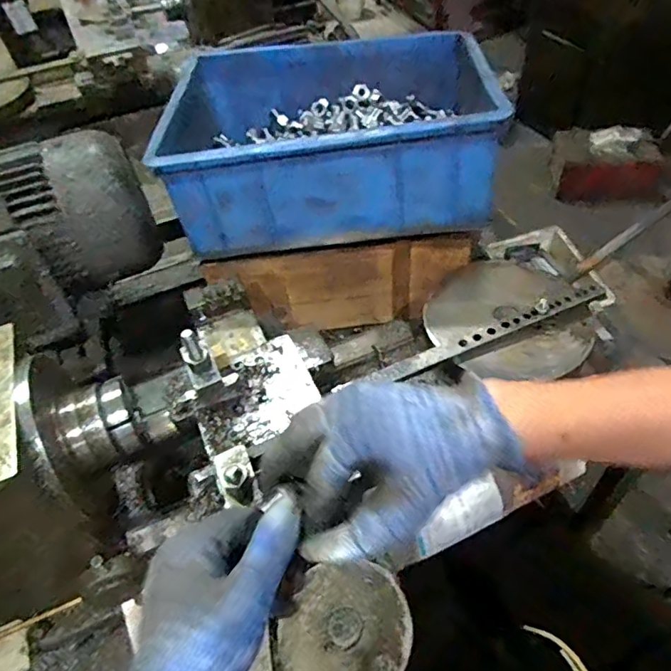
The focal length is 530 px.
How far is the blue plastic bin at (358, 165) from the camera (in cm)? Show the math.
Endpoints: (144, 158), (512, 116)
Real size ≈ 49.2 cm
Apparent size = √((512 - 144)² + (158 - 116)²) = 370 px
Depth = focal length × real size / apparent size = 530 × 49.2 / 370 = 70.5 cm
